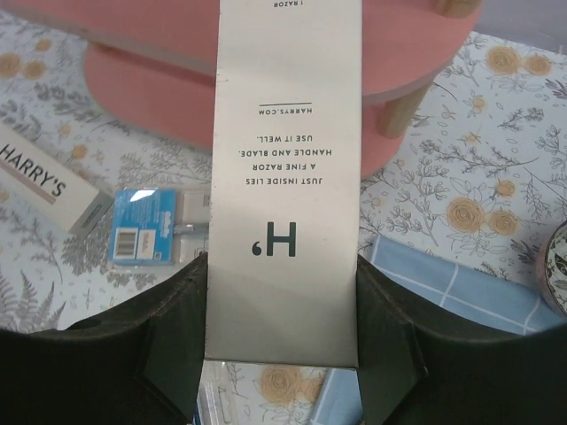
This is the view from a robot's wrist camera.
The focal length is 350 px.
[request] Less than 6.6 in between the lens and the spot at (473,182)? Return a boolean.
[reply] false
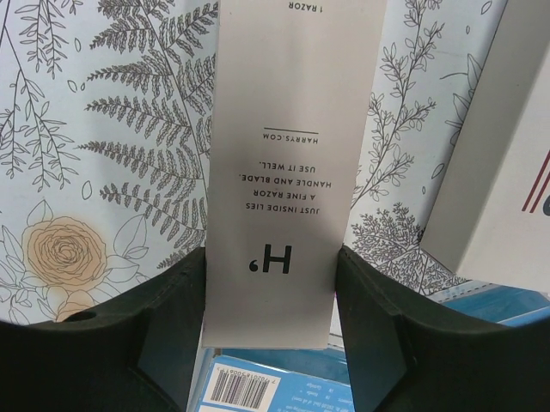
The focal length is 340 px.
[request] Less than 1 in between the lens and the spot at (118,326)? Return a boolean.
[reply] false
